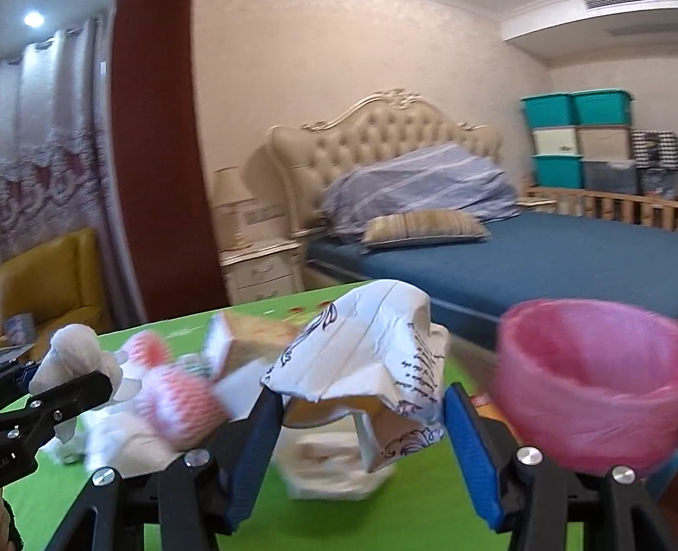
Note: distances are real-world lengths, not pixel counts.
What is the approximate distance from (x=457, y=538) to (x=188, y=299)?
0.952m

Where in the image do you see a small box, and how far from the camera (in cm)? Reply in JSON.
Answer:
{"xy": [245, 352], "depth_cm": 27.8}

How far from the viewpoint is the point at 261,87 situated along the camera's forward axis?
202.3 centimetres

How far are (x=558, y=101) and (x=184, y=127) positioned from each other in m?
3.289

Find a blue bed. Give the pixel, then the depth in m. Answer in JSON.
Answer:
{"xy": [531, 260], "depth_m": 1.050}

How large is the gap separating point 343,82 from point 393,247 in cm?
152.9

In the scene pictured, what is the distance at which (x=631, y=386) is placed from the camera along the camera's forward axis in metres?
0.300

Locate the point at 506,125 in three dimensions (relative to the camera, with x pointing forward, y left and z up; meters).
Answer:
(2.895, -1.643, 1.559)

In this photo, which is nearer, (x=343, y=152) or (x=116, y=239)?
(x=116, y=239)

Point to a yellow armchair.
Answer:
(46,282)

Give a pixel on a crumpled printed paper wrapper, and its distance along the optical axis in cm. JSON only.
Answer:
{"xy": [366, 352], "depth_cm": 11.2}

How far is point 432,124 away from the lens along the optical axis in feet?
8.025

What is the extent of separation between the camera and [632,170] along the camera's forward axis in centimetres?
200.5

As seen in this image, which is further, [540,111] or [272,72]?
[540,111]

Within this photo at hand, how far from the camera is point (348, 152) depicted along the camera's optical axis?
2221mm

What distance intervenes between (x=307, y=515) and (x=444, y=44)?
3.437 meters

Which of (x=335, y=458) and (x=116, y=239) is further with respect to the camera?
(x=116, y=239)

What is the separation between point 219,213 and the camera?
1971mm

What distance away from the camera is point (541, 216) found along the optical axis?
6.372ft

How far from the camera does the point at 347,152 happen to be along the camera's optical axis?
2.217m

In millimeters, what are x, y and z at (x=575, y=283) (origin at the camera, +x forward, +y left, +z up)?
(788, -660, -9)

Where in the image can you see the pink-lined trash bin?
(596, 381)
